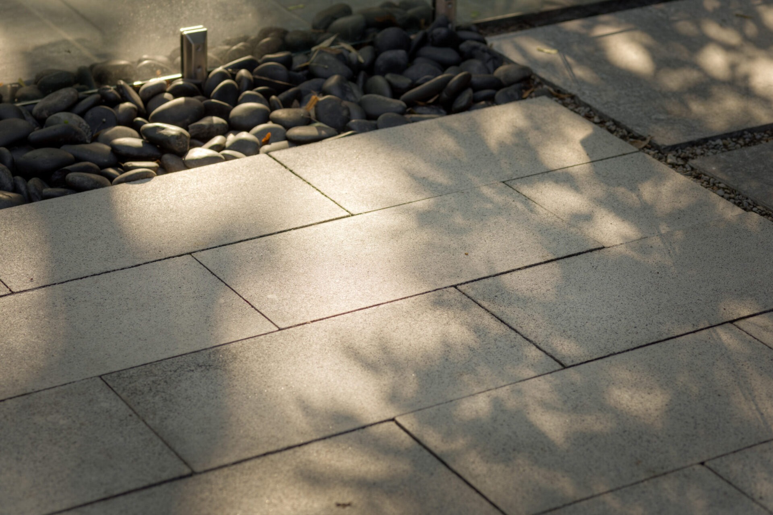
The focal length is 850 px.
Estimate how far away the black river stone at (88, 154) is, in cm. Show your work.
Endpoints: (61, 146), (116, 163)
True size ≈ 38.0 cm
Size in the image = √((116 − 61)² + (163 − 146)²) = 58 px
Distance = focal length × true size / size in the image = 850 × 38.0 / 58 = 556.9 cm
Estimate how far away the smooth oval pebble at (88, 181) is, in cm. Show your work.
Endpoints: (65, 181), (110, 181)
True size ≈ 27.6 cm
Size in the image = 110 − 65 = 45 px
Distance = focal length × true size / size in the image = 850 × 27.6 / 45 = 521.3 cm
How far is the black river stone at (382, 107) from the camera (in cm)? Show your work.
Endpoints: (359, 101), (405, 111)
True size ≈ 35.2 cm
Size in the image = √((405 − 359)² + (111 − 101)²) = 47 px
Distance = focal length × true size / size in the image = 850 × 35.2 / 47 = 636.6 cm
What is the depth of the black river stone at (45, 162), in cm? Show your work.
Endpoints: (16, 167), (73, 155)
True size ≈ 37.1 cm
Size in the image = √((73 − 16)² + (167 − 155)²) = 58 px
Distance = focal length × true size / size in the image = 850 × 37.1 / 58 = 543.7 cm
